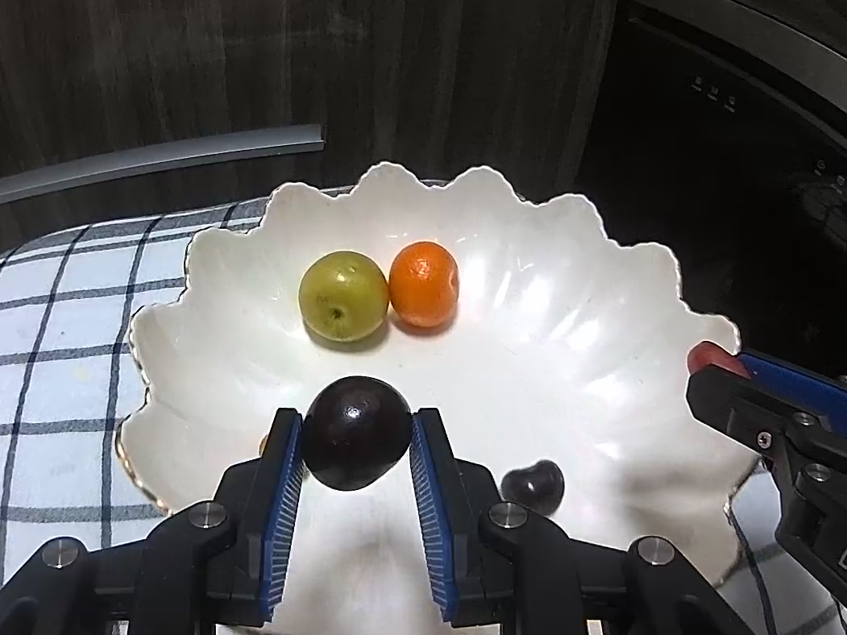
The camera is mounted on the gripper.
In camera coordinates, the white scalloped plate has a depth of 26.7cm.
Measured in 3D, the distance from the white scalloped plate at (x=561, y=354) to the dark cherry at (x=354, y=433) is 19.8cm.
To grasp the dark cherry at (x=354, y=433), the gripper must open about 2.8cm.
